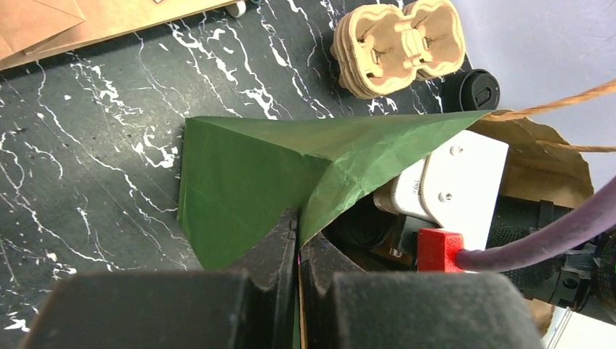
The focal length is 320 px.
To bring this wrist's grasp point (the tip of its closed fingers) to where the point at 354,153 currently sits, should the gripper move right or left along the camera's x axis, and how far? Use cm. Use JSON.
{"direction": "right", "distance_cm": 2.1}

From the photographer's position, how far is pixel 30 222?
27.6cm

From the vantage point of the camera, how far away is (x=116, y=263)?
1.018ft

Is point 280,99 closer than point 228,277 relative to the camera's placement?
No

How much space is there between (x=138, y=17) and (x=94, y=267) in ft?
0.782

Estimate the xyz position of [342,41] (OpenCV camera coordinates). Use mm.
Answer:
(47, -160, 367)

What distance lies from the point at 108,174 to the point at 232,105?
146mm

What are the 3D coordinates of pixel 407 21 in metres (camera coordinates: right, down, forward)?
(0.139, -0.205, 0.410)

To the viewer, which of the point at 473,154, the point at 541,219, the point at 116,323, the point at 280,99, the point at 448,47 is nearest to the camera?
the point at 116,323

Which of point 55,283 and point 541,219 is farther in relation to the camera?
point 55,283

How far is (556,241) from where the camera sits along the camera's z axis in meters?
0.079

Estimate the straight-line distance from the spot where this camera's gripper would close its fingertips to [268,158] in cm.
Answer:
3.0

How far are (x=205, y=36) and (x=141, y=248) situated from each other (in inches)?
9.33

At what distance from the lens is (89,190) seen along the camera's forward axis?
11.70 inches

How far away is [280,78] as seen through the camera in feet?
1.284

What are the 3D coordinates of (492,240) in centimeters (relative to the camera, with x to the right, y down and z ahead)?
(10.5, 3.4, 17.1)

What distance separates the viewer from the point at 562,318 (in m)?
0.860

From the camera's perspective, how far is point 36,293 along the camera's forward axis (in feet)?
0.919

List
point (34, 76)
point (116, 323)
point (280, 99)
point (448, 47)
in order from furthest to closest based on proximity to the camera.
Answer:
point (448, 47) > point (280, 99) > point (34, 76) > point (116, 323)

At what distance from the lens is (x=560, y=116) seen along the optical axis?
0.586m

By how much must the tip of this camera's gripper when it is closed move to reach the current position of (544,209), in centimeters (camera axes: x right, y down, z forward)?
(13.5, 0.0, 2.1)

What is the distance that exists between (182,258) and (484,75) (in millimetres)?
527

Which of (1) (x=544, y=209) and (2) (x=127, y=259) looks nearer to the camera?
(1) (x=544, y=209)

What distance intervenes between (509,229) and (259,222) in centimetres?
13.5

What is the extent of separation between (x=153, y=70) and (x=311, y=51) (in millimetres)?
196

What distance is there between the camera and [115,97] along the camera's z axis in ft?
1.000

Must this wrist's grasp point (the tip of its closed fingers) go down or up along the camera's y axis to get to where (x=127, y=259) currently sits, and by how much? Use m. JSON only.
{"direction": "down", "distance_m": 0.066}
